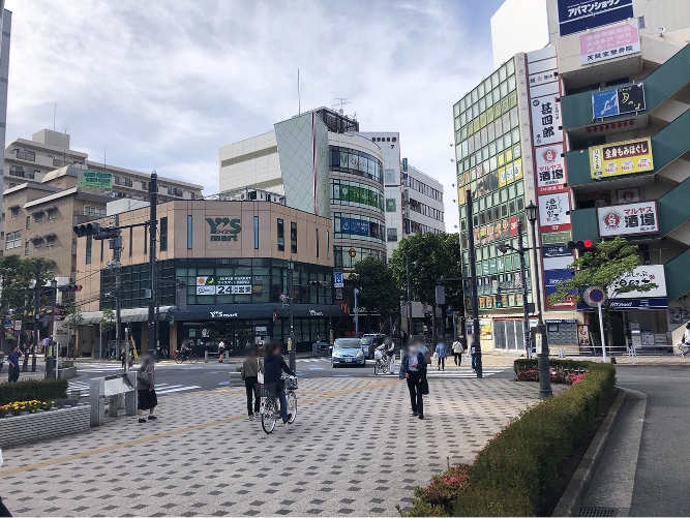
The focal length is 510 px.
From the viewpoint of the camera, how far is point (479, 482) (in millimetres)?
4887

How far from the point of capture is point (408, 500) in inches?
244

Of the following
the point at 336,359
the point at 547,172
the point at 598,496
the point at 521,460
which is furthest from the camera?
the point at 547,172

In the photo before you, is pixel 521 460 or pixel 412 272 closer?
pixel 521 460

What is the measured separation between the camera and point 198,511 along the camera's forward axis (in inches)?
237

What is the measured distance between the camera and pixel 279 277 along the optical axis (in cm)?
4675

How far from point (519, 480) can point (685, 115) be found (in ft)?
112

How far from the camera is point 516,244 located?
39438 millimetres

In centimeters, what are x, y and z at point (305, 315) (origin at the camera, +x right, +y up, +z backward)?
(-365, -528, -4722)

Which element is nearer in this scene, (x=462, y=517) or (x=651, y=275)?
(x=462, y=517)

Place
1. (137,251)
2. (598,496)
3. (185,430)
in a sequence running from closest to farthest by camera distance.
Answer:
(598,496) < (185,430) < (137,251)

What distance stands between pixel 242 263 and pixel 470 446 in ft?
125

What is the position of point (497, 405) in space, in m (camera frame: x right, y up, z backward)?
(4.07, -3.93, -13.59)

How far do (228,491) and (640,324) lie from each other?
35.8 meters

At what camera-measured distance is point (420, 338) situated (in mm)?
12883

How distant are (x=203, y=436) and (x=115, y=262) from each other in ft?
48.1

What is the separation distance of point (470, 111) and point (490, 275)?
1516 cm

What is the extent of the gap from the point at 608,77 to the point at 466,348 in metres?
25.0

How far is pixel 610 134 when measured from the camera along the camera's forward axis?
3591 cm

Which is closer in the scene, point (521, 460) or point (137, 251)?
point (521, 460)

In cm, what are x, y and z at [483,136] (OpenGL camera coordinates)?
(1175, 1035, -4309)

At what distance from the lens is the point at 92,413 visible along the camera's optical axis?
467 inches

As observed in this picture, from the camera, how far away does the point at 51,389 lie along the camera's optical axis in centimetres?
1411
